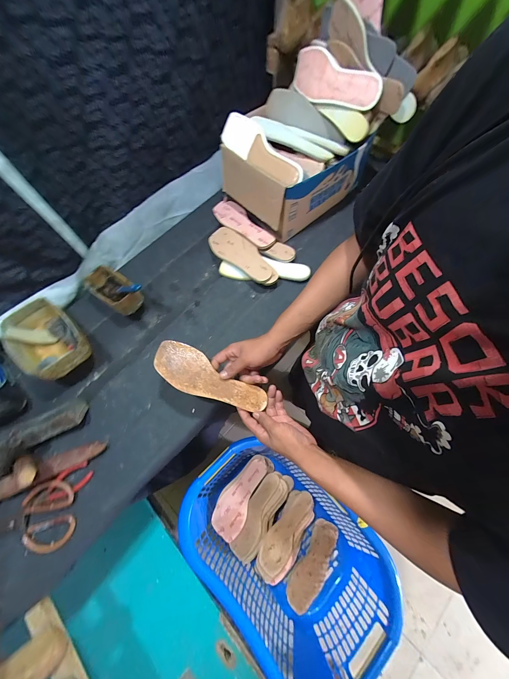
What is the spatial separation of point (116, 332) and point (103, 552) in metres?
0.590

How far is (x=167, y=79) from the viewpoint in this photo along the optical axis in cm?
62.7

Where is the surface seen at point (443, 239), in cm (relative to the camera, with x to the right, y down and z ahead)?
(15.2, -8.1, 19.8)

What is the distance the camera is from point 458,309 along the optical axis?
0.188 metres

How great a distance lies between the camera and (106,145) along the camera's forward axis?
0.648 metres

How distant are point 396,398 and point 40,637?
0.681m

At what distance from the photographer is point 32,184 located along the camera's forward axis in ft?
1.856

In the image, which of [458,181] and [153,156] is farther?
[153,156]

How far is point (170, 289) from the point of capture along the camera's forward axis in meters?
0.699

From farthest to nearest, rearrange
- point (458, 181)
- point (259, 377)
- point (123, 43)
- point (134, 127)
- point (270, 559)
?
point (270, 559), point (134, 127), point (123, 43), point (259, 377), point (458, 181)

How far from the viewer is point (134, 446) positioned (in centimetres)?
51.9

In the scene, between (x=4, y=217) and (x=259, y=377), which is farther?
(x=4, y=217)

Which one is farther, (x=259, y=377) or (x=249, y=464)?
(x=249, y=464)

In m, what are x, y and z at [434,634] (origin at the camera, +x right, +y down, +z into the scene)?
(0.760, 1.248, 1.042)

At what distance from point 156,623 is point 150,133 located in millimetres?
1316

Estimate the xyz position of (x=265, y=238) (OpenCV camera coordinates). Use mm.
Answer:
(32, -281, 688)

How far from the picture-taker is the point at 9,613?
428mm

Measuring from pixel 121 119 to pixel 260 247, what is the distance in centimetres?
47.7

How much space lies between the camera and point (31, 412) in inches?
22.61

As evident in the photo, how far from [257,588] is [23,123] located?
1.333m

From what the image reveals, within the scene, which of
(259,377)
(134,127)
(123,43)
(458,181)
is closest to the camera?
(458,181)

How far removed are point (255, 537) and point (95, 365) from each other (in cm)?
69.6

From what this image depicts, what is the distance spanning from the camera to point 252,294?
26.08 inches
